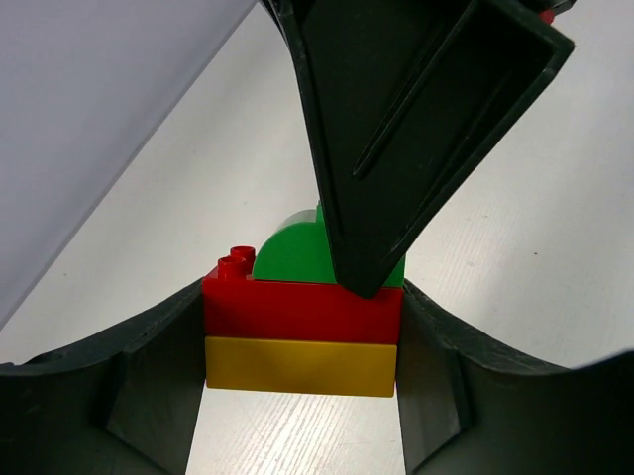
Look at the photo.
From where this photo was taken, how far away is the lego @ <248, 365> (inches)? No need to be exact.
Answer:
5 inches
